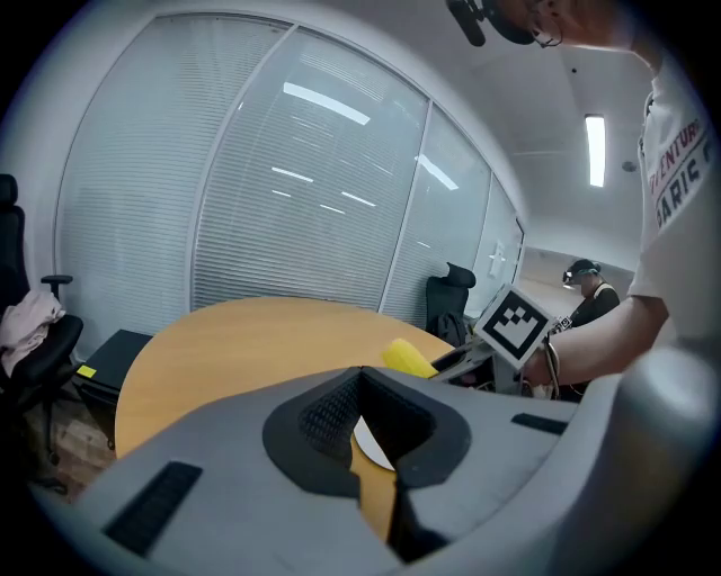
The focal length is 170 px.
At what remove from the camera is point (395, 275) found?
1.101 m

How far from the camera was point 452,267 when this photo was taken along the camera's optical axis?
1.155m

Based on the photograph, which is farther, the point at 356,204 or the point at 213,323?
the point at 356,204

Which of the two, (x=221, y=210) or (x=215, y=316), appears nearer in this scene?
(x=215, y=316)

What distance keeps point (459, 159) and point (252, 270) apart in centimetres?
171.7

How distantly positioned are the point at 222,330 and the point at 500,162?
291.1 centimetres

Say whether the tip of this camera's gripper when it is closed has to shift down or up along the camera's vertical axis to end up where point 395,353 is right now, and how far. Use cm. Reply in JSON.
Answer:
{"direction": "down", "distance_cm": 4.6}

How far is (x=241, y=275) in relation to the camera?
0.703 m

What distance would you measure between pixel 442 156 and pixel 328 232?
106.8cm

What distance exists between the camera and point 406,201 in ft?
3.269

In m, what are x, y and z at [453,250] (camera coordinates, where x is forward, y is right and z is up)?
(1.332, 0.797, 0.305)

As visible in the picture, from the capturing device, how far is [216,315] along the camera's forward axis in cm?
44.0

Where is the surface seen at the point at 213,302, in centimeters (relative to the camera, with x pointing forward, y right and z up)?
(66.3, -70.0, -7.8)

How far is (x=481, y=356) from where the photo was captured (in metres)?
0.166

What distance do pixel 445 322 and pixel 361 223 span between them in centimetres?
87.0

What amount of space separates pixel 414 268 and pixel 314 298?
2.303 feet

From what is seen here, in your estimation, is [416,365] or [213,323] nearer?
[416,365]

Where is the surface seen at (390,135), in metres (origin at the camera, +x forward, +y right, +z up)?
(0.825, 0.183, 0.915)

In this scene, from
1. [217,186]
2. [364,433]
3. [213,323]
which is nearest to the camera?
[364,433]

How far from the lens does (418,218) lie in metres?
1.069

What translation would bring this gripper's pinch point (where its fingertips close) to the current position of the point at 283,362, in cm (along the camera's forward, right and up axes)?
(24.0, -18.3, -12.3)

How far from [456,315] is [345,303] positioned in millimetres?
841

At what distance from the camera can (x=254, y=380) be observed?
0.269 metres

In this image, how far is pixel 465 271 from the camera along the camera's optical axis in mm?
1209

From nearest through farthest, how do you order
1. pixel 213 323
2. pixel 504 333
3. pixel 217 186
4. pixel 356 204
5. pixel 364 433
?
pixel 504 333, pixel 364 433, pixel 213 323, pixel 217 186, pixel 356 204

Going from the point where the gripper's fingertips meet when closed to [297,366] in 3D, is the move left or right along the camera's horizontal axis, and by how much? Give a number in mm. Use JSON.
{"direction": "left", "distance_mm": 150}

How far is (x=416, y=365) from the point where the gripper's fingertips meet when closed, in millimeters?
146
